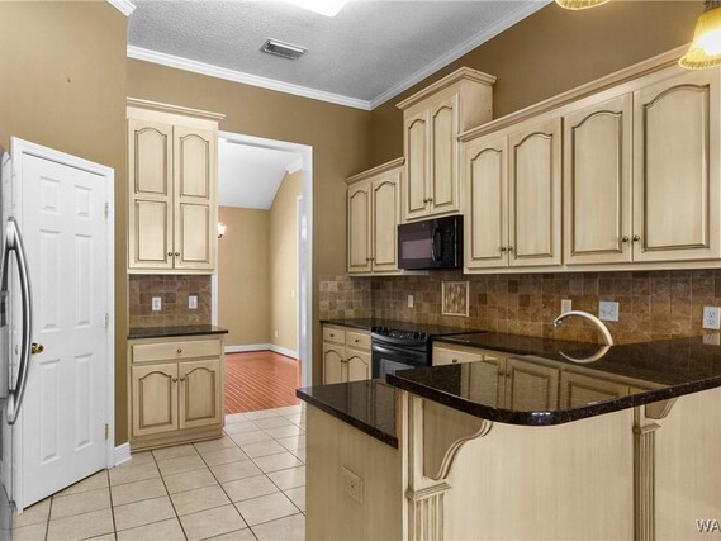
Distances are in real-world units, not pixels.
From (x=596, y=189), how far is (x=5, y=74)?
10.6ft

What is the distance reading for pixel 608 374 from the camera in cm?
112

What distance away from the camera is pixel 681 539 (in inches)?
62.2

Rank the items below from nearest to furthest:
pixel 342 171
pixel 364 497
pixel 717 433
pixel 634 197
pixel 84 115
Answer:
pixel 364 497 < pixel 717 433 < pixel 634 197 < pixel 84 115 < pixel 342 171

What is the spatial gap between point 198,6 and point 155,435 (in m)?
3.11

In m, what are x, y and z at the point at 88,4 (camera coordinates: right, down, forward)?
(-1.77, -1.73, 2.98)

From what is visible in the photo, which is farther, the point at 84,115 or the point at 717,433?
the point at 84,115

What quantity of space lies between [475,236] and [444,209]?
0.39m

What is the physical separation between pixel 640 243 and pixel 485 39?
2183mm

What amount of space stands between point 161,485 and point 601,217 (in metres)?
2.99

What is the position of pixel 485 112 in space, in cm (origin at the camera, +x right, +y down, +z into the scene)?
(94, -119, 351)

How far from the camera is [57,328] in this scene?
8.91 feet

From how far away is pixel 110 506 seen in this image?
2.58 metres

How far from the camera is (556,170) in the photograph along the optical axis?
271 cm

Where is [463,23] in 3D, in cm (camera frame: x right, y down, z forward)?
(76, -185, 349)

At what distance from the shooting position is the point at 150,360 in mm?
3433

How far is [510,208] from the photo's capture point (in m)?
3.01

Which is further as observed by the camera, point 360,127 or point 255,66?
point 360,127

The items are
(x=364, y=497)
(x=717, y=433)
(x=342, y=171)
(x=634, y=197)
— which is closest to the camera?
(x=364, y=497)

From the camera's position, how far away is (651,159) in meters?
2.26

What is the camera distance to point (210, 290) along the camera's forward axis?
4.20 meters

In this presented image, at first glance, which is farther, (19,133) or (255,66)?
(255,66)

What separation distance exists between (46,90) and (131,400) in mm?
2125
